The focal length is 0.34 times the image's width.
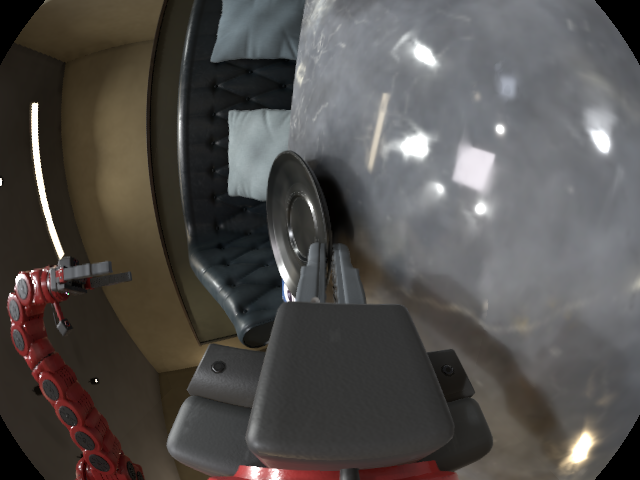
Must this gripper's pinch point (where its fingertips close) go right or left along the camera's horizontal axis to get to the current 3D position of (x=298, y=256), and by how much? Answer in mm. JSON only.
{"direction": "left", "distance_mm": 30}

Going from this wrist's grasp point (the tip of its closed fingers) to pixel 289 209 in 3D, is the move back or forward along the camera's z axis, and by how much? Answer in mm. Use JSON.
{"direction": "forward", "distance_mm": 76}

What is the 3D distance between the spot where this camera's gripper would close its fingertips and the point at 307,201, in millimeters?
55

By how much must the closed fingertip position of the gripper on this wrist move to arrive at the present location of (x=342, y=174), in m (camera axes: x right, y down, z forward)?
(0.012, -0.064, 0.006)

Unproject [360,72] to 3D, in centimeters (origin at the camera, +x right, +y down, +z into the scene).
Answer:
(3.0, -12.5, 12.9)

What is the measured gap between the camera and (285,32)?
619 millimetres

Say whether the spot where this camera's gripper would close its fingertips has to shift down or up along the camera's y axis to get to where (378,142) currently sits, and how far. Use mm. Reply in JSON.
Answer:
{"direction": "up", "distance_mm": 75}

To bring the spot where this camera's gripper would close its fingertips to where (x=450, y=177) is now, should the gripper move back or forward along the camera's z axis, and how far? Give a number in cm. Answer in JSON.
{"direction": "back", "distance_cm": 7.3}

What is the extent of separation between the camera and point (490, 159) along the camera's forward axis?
74 millimetres

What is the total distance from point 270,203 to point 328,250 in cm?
14.7

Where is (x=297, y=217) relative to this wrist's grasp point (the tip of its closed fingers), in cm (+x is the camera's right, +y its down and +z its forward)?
(-3.0, -3.4, 6.4)

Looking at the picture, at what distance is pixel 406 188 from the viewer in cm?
12.2

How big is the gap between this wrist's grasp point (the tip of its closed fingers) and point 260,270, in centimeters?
72.8

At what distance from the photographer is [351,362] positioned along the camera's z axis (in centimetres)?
3.3

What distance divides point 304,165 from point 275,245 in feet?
0.475

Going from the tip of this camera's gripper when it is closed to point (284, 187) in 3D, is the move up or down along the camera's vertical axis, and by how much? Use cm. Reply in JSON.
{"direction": "up", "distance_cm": 6.9}

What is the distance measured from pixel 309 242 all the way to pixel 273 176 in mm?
91

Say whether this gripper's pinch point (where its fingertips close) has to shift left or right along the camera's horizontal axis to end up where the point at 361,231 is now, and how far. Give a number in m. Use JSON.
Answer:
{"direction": "right", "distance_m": 0.025}

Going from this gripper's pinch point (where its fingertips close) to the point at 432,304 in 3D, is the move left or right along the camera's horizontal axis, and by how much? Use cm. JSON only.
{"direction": "right", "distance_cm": 6.1}

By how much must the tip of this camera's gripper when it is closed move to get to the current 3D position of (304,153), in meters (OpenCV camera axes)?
(-0.023, -0.103, 0.056)
